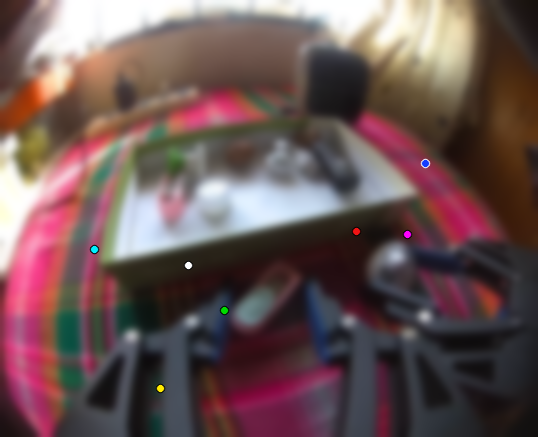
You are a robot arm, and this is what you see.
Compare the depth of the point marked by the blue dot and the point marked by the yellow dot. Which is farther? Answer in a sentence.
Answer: Of the point marked by the blue dot and the point marked by the yellow dot, the one farther from the camera is the point marked by the blue dot.
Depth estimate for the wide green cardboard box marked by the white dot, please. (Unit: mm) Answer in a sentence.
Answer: The camera is separated from the wide green cardboard box marked by the white dot by 114 mm.
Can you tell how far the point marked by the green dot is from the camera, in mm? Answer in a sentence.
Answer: In this image, the depth of the point marked by the green dot is roughly 88 mm.
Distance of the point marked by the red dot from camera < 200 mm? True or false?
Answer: True
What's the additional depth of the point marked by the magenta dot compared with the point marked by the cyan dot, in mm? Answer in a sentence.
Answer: From the camera, the point marked by the magenta dot is more distant than the point marked by the cyan dot by 29 mm.
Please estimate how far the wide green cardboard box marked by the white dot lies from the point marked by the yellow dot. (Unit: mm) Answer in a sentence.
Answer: Going straight from the wide green cardboard box marked by the white dot to the point marked by the yellow dot covers 82 mm.
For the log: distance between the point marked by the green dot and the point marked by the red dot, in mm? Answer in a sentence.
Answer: The distance from the point marked by the green dot to the point marked by the red dot is 114 mm.
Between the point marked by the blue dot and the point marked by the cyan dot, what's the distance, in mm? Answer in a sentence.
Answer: A straight line from the point marked by the blue dot to the point marked by the cyan dot would be 459 mm long.
